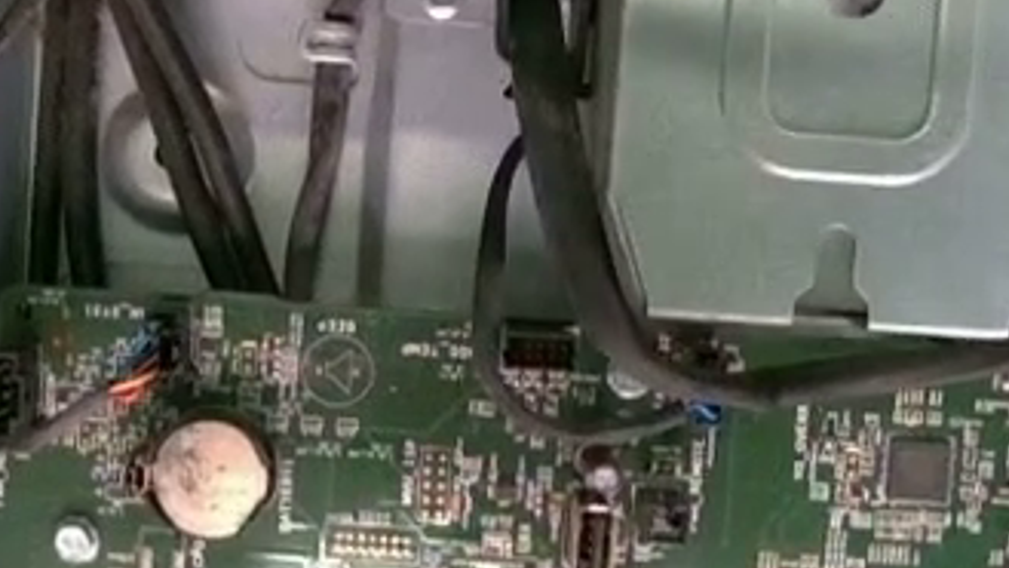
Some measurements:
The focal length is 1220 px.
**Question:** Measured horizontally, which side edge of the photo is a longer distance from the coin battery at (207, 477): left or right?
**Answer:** Right

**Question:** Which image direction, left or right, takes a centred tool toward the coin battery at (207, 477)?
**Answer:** Left

